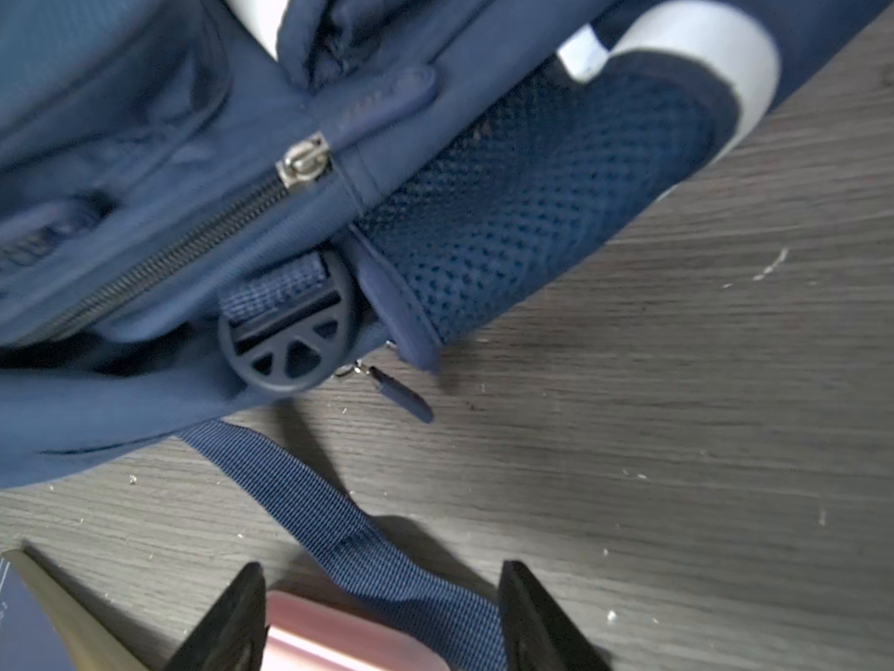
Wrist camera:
State the lateral offset of the backpack at (x=141, y=220) with respect to the gripper tips. Measure in centimetres. Answer in JSON. Use signs: + is right.
Answer:
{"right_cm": -5.8}
State the lateral offset of the book at (x=44, y=660) with respect to the gripper tips. Measure in centimetres. Answer in JSON. Use signs: + is right.
Answer:
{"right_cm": -16.2}
State the lateral offset of the navy webbing strap at (x=433, y=609) with respect to the gripper tips. Measure in centimetres. Answer in JSON. Use signs: + is right.
Answer:
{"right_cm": 1.2}
Report the distance the backpack at (x=141, y=220) lies ahead of the fingertips along the gripper's heading. Measure in centimetres. Answer in JSON.
Answer:
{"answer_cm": 3.1}
Please tell me the depth of the navy webbing strap at (x=433, y=609) as seen from the camera. Measure in centimetres. Answer in JSON.
Answer:
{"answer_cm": 14.3}
